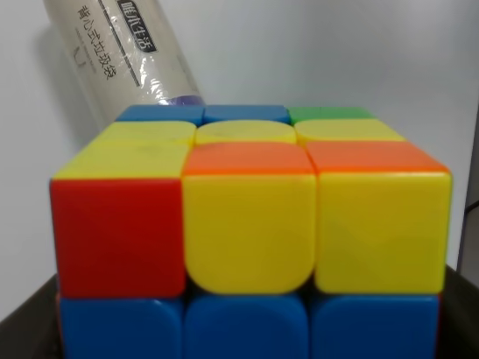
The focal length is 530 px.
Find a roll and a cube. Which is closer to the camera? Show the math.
Roll: pixel (118, 35), depth ≈ 27.1 cm
Cube: pixel (250, 245), depth ≈ 7.4 cm
Depths: 7.4 < 27.1
Closer: cube
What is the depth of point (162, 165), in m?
0.076
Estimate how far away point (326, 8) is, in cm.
36.0
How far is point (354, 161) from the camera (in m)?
0.076
